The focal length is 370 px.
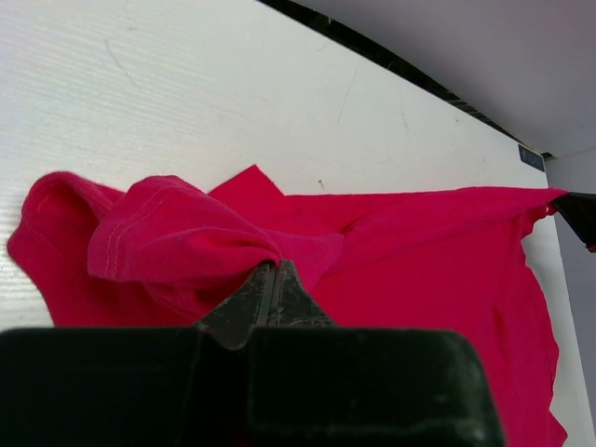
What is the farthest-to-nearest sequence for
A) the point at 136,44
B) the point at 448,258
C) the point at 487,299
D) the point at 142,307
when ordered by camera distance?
1. the point at 487,299
2. the point at 448,258
3. the point at 136,44
4. the point at 142,307

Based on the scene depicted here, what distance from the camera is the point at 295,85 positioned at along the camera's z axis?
354mm

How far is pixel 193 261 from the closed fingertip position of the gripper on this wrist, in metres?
0.039

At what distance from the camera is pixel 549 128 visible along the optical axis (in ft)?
2.157

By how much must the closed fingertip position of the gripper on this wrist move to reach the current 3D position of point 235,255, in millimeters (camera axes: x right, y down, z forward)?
(-18, -5, 6)

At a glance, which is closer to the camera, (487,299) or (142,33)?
(142,33)

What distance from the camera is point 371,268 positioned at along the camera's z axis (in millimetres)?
358

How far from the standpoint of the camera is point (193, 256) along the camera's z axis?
0.159m

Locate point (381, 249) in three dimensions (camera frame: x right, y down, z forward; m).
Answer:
(0.088, 0.021, 0.356)

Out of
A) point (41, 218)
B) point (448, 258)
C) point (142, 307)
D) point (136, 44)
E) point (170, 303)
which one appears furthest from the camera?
point (448, 258)

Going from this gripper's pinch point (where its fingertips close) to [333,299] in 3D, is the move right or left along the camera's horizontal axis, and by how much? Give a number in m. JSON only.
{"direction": "right", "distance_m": 0.043}

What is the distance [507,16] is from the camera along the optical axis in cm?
42.4

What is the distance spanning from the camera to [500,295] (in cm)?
49.4

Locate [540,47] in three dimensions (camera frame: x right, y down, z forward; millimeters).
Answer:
(326, -234, 472)

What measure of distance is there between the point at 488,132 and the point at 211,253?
1.931 ft

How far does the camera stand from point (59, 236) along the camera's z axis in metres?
0.211

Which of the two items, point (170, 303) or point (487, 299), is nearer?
point (170, 303)

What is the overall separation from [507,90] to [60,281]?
639 mm

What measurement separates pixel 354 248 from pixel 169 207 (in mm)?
187

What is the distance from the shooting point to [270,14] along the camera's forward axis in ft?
1.154

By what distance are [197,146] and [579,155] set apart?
0.798m

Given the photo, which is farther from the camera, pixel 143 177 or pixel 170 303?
pixel 143 177

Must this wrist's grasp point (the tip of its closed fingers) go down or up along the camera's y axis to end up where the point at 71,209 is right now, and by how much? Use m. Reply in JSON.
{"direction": "up", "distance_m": 0.027}

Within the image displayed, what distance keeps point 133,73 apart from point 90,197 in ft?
0.350

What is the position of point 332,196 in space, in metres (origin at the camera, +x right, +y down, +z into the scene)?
(0.039, -0.029, 0.345)

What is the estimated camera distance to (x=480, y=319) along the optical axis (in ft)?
1.488

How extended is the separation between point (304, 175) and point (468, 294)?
26.7 centimetres
